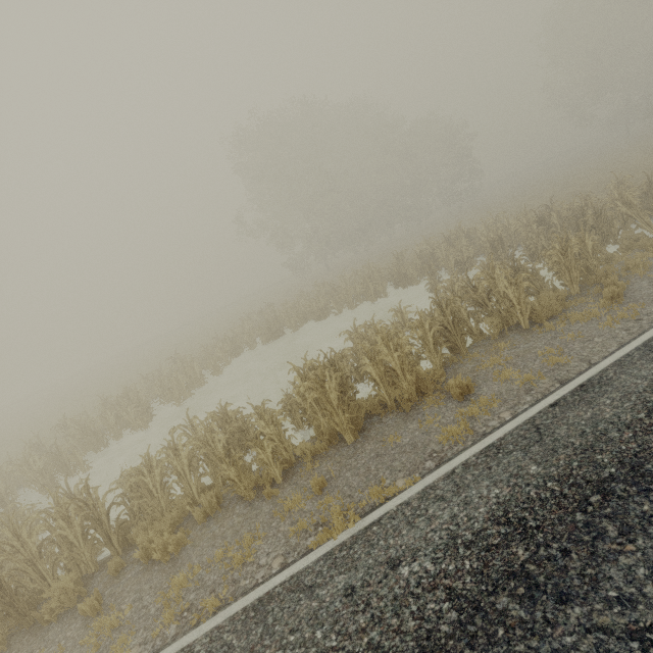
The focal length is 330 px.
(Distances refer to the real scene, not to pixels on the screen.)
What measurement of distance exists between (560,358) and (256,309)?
30.9 meters

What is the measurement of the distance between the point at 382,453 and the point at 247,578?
3.08 meters

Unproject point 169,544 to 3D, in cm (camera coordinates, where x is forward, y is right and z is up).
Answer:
(641, -308, -428)

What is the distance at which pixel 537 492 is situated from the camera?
4.26m

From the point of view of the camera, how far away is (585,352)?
677 cm

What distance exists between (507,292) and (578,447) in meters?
4.86

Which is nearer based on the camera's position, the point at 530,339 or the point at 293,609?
the point at 293,609

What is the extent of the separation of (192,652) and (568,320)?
9750mm

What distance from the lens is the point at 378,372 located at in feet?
24.9

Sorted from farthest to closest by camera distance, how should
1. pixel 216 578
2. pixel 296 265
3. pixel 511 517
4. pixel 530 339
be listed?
pixel 296 265 → pixel 530 339 → pixel 216 578 → pixel 511 517

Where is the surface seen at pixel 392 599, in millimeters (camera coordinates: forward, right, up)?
(3807, 767, -3182)

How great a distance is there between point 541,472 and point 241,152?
32.9 metres

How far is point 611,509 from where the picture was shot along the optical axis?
3.70 meters

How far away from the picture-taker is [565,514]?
3.86m

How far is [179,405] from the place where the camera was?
16094 mm

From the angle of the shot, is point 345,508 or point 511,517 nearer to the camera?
point 511,517

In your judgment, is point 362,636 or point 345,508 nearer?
point 362,636

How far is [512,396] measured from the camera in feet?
21.2

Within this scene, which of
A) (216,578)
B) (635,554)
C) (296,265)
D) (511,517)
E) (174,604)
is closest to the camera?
(635,554)

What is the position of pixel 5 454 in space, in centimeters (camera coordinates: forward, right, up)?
(2008, -1973, -787)

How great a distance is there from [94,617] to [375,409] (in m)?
6.42
